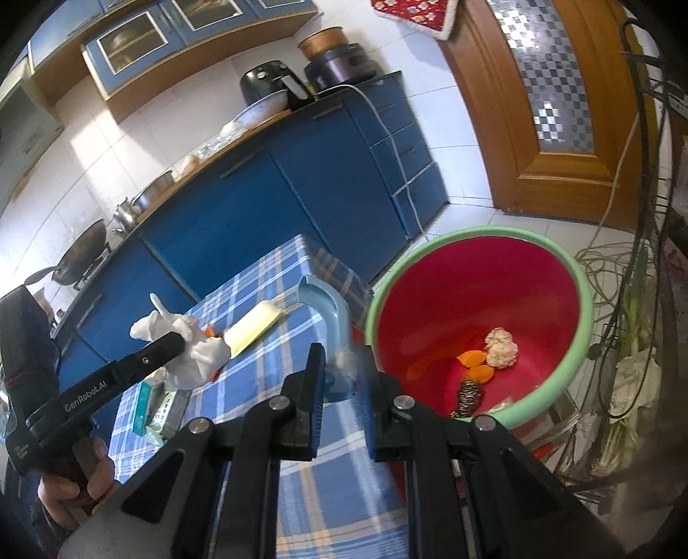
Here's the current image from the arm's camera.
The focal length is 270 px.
Compare the depth of the spot at pixel (x=489, y=221) and the crumpled beige paper ball @ (x=501, y=348); which is closer to the camera?
The crumpled beige paper ball @ (x=501, y=348)
Nearer to camera: the dark sparkly scrap @ (x=471, y=394), or the spot at pixel (x=365, y=76)?
The dark sparkly scrap @ (x=471, y=394)
How far away from the viewer does the spot at pixel (x=387, y=95) sit? No need to be exact.
0.95 m
depth check: the blue checked tablecloth @ (x=267, y=357) vs the spot at pixel (x=359, y=272), which is farther
The spot at pixel (x=359, y=272)
How far away from the viewer does the spot at pixel (x=504, y=322) sit? No need to be exact.
0.38 m
Which one is closer to the lens, the spot at pixel (x=405, y=323) or the spot at pixel (x=550, y=207), in this image?
The spot at pixel (x=405, y=323)
